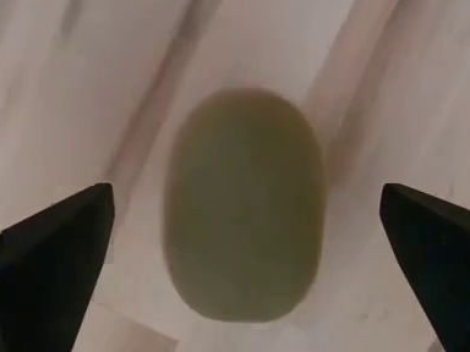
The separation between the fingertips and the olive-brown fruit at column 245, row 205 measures 0.004 m.
